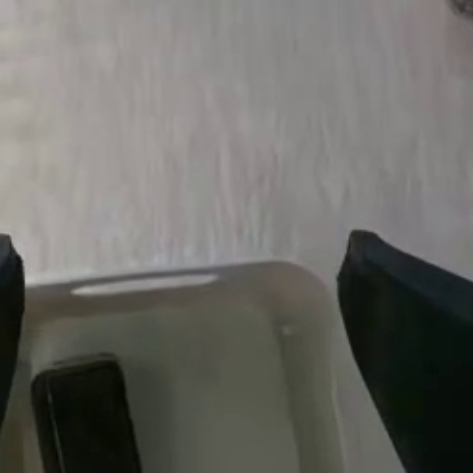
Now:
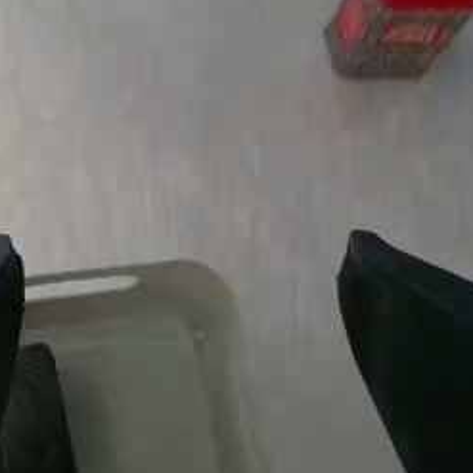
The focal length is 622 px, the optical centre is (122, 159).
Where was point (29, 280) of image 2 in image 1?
[93, 281]
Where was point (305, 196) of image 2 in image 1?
[410, 162]
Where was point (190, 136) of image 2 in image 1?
[275, 89]
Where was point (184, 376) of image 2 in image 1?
[265, 372]
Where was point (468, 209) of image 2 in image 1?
out of view
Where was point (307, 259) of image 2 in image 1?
[410, 238]
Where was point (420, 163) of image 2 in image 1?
out of view
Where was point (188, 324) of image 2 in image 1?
[271, 315]
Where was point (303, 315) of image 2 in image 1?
hidden
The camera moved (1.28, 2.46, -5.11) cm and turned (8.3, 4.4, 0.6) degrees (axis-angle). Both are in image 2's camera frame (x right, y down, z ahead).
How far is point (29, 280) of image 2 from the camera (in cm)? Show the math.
Same point in image 1: (93, 281)
Lens distortion: small
Without the rotation = (93, 281) rotated by (-8.3, -4.4, -0.6) degrees = (44, 380)
Parallax in y = 380 − 280 = 100 px
Pixels from centre = 380 − 159 = 221 px
Depth = (focal length × move down − pixels from centre × move ahead) / parallax = (622 × 2.46 − 221 × (-5.11)) / 100 = (1530.12 − (-1129.31)) / 100 = 2659.43 / 100 = 26.6 cm
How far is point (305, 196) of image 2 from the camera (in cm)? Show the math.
Same point in image 1: (410, 162)
Lens distortion: small
Without the rotation = (410, 162) rotated by (-8.3, -4.4, -0.6) degrees = (357, 249)
Parallax in y = 249 − 196 = 53 px
Pixels from centre = 249 − 159 = 90 px
Depth = (focal length × move down − pixels from centre × move ahead) / parallax = (622 × 2.46 − 90 × (-5.11)) / 53 = (1530.12 − (-459.9)) / 53 = 1990.02 / 53 = 37.5 cm
